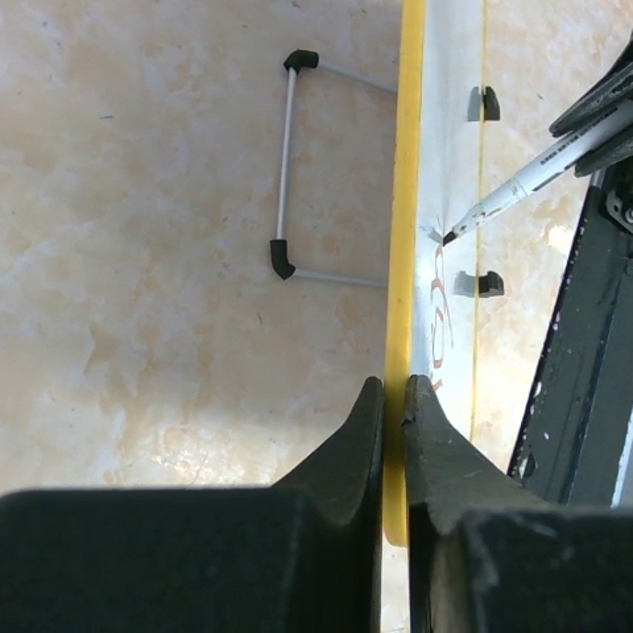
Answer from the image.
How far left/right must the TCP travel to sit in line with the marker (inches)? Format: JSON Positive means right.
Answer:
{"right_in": 2.2}
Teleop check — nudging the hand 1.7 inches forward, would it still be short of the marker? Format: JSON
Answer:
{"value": true}
